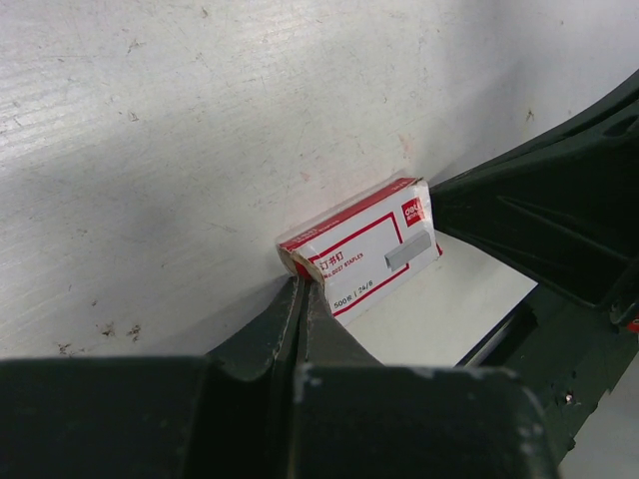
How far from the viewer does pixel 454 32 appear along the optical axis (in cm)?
18.1

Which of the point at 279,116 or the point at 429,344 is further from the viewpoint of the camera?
the point at 429,344

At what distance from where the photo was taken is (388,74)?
16.3 centimetres

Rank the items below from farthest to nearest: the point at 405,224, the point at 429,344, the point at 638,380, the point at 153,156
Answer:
the point at 638,380, the point at 429,344, the point at 405,224, the point at 153,156

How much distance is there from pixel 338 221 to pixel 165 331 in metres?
0.07

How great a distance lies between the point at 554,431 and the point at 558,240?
0.22 meters

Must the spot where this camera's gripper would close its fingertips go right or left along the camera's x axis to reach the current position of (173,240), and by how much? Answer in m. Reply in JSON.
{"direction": "left", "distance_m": 0.041}

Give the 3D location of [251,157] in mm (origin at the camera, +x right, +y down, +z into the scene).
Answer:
(-23, -30, 135)

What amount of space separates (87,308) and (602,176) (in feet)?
0.55

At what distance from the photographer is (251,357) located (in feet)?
0.25

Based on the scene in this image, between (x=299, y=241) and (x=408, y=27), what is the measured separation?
0.10 m

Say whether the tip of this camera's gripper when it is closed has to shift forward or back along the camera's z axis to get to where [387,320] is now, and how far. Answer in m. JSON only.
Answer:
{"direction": "forward", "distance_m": 0.033}

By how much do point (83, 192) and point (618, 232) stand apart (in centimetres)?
17.3

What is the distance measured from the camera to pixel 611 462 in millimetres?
412

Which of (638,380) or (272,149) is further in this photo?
(638,380)

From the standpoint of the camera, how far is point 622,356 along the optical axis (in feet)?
1.15

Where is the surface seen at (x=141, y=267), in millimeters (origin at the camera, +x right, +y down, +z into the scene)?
(-54, 7, 120)

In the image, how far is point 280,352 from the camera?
0.08m

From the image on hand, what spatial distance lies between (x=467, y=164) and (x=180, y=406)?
0.20 meters

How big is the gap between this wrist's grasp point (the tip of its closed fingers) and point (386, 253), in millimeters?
37

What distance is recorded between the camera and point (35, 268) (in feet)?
0.35

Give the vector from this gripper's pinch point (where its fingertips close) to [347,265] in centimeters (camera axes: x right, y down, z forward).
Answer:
(1.7, -0.9, 0.1)

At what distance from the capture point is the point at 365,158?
0.16 m

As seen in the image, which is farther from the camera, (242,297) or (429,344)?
(429,344)

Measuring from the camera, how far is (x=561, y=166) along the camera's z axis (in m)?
0.14

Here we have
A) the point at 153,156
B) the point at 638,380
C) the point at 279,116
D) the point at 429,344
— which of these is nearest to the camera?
the point at 153,156

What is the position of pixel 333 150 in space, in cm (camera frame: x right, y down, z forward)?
(0.6, -3.7, 15.3)
